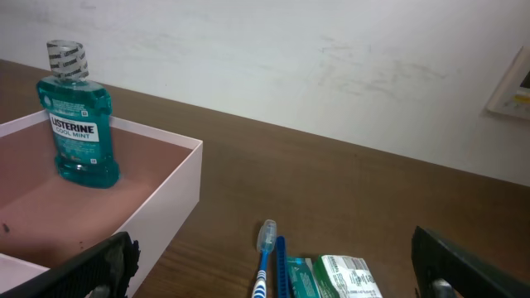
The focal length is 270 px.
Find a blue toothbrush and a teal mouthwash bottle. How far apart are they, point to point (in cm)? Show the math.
Blue toothbrush: pixel (267, 231), depth ≈ 31.0 cm
Teal mouthwash bottle: pixel (74, 98), depth ≈ 28.4 cm
Difference across the image ≈ 25.5 cm
Depth difference = 31.0 - 28.4 = 2.6 cm
Distance = sqrt(difference across the image^2 + depth difference^2) = sqrt(25.5^2 + 2.6^2) = 25.6 cm
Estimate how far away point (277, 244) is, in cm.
30.8
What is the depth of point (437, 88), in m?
0.532
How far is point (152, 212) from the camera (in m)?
0.233
